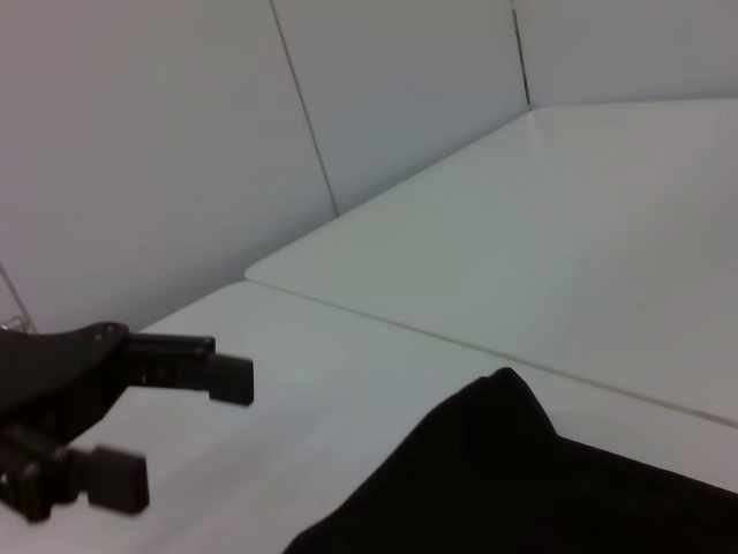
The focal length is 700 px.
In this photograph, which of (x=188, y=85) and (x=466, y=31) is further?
(x=466, y=31)

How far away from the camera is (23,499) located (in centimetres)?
29.5

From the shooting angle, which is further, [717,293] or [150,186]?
[150,186]

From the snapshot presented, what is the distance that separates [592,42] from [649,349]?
0.66 metres

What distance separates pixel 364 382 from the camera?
1.785 feet

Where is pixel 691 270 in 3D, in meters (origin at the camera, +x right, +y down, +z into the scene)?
(0.249, -0.007, 0.557)

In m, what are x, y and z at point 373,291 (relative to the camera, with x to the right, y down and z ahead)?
(-0.003, 0.012, 0.695)

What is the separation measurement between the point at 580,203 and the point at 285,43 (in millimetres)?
415

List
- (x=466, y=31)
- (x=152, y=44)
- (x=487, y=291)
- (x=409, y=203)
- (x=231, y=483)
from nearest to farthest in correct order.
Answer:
(x=231, y=483) → (x=487, y=291) → (x=152, y=44) → (x=409, y=203) → (x=466, y=31)

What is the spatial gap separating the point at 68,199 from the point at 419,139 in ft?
1.61

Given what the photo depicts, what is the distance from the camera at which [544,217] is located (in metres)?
0.73

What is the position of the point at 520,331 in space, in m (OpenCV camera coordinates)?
(0.113, 0.041, 0.546)

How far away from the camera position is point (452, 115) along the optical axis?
1.06 meters

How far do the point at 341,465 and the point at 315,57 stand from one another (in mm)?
605

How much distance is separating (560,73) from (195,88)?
556mm

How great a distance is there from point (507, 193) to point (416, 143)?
24.3 cm

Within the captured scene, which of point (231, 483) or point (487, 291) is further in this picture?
point (487, 291)

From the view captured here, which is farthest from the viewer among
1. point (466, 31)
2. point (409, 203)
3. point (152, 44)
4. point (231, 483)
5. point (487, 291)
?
point (466, 31)

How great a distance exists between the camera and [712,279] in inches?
21.12

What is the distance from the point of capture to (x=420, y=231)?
0.80 m

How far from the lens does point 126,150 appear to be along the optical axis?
793 millimetres

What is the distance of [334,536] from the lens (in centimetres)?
39.1

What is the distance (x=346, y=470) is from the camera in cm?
45.6
